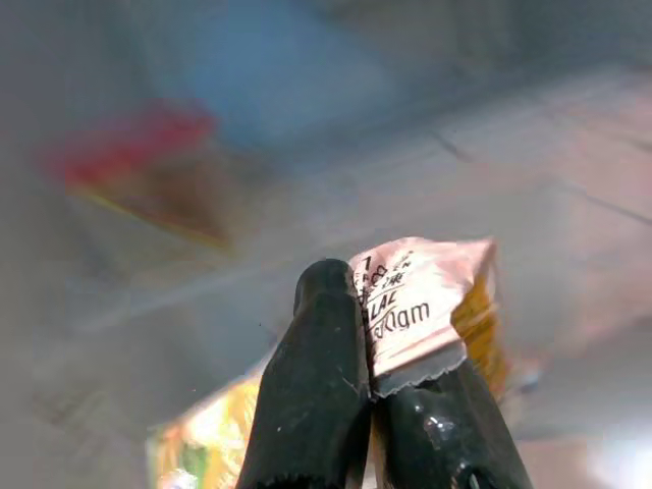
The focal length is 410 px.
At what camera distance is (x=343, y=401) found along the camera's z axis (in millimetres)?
58

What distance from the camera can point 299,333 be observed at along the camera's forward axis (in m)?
0.07

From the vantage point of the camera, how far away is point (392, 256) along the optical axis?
0.09 metres

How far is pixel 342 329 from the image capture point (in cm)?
6.5

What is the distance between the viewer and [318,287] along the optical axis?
77 mm

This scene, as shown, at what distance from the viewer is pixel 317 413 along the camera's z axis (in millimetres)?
56

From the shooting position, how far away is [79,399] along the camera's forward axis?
0.671ft

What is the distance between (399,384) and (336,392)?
10 mm

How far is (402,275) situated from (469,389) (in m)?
0.03

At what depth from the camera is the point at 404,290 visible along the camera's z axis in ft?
0.24

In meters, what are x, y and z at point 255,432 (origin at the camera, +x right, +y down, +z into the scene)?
(-0.010, 0.026, 0.056)

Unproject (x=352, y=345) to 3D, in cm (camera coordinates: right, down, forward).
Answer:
(0.4, 1.6, 6.3)

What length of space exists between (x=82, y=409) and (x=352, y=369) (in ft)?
0.66

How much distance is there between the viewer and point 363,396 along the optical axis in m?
0.06

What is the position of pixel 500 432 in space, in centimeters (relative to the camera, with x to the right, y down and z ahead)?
(2.5, 2.6, 5.7)
